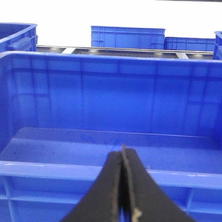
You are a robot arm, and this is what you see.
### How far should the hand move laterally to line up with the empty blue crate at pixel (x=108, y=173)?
Left: 0.6 cm

